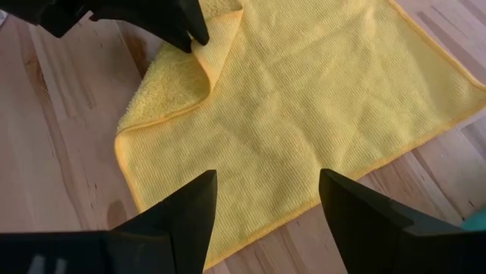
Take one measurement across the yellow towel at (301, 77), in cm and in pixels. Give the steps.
Actual span ≈ 30.9 cm
Edge pixels: (127, 179), (407, 17)
Span in the image = √((407 − 127)² + (179 − 17)²) = 323 px
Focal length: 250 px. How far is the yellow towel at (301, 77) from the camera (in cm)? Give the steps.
Distance from the camera = focal length × actual span / span in the image = 250 × 30.9 / 323 = 23.9 cm
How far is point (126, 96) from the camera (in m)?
0.24
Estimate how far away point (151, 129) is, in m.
0.23
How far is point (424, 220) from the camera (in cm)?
6.2
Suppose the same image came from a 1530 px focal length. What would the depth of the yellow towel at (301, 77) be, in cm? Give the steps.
Distance from the camera = focal length × actual span / span in the image = 1530 × 30.9 / 323 = 146.4 cm
